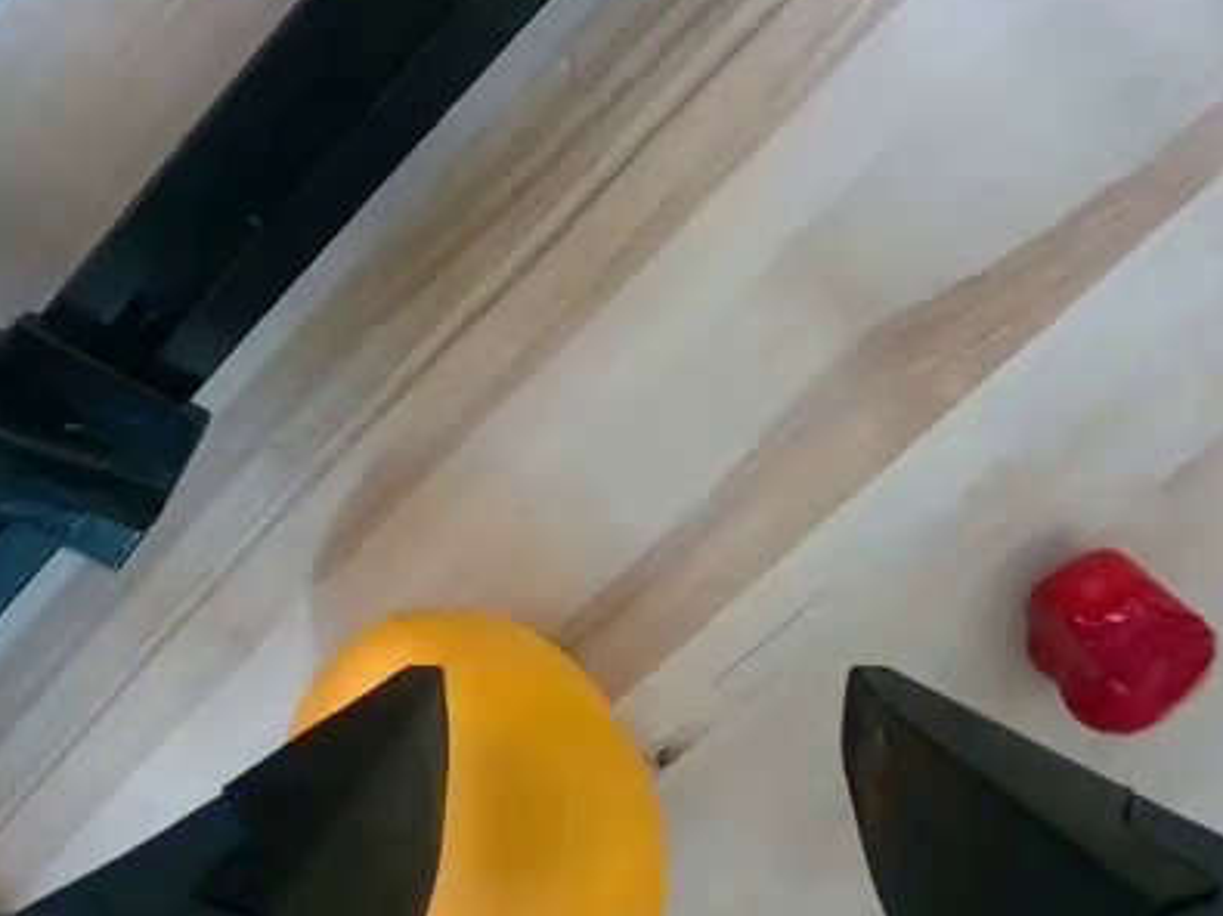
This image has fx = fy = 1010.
The small red berry is roughly 31 mm across.
The small red berry seen at (1119, 635) lies at a distance from the fruit seen at (496, 815) of about 108 mm.
